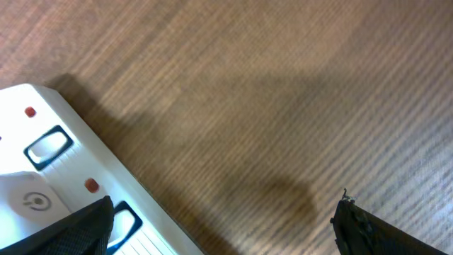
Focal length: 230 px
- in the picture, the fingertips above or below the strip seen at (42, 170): Below.
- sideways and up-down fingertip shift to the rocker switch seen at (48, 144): Left 0.088 m, then up 0.016 m.
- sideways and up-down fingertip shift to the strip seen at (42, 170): Left 0.088 m, then up 0.006 m.
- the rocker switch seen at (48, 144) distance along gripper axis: 0.027 m.
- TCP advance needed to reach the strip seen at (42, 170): 0.019 m.
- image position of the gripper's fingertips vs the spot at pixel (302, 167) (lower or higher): Lower.
